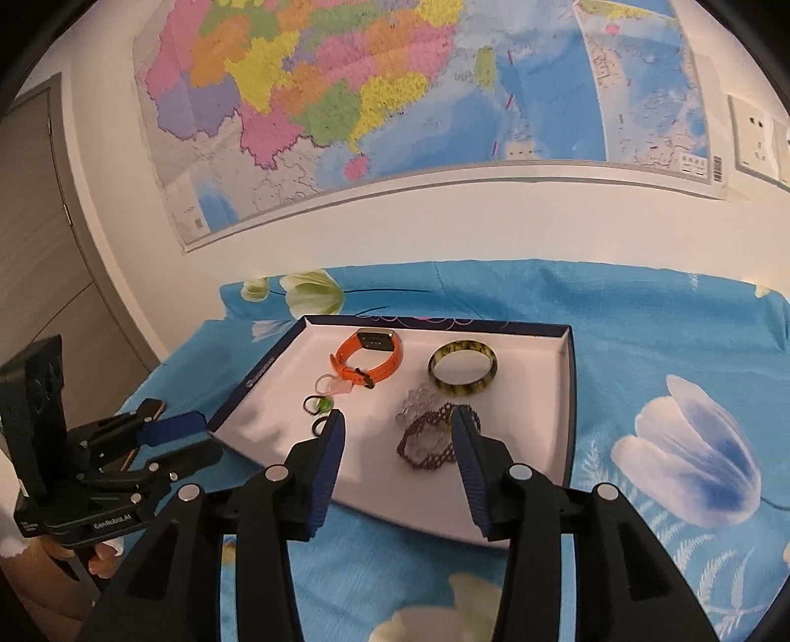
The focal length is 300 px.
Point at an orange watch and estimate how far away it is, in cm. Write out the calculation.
Pixel: (363, 340)
Endpoints: (343, 379), (396, 334)
Size in the image = √((396 - 343)² + (379 - 334)²) = 70 px
Actual size ≈ 6.6 cm
Depth = focal length · actual size / size in the image = 300 · 6.6 / 70 = 28.3 cm
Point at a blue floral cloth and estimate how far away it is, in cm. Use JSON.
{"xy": [656, 348], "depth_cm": 20.9}
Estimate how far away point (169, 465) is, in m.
0.131
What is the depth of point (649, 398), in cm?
17.7
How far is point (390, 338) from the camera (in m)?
0.294
